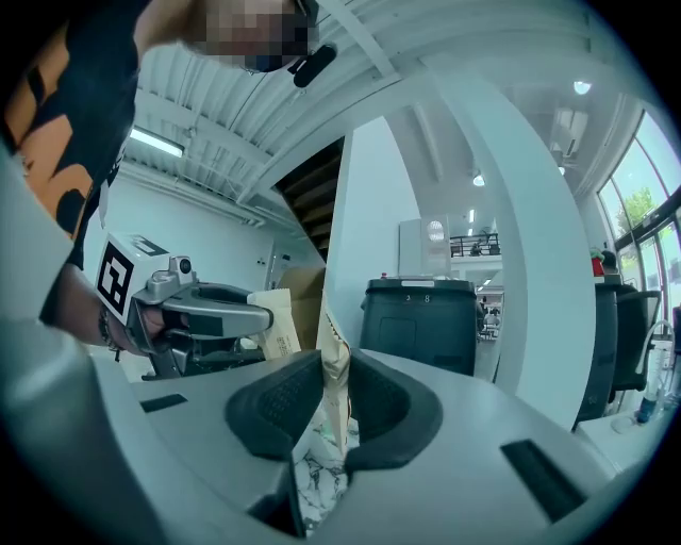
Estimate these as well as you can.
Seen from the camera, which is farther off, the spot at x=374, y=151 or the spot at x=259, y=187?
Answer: The spot at x=259, y=187
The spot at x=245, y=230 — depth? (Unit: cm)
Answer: Approx. 294 cm
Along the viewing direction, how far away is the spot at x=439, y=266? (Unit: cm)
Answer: Approx. 140 cm
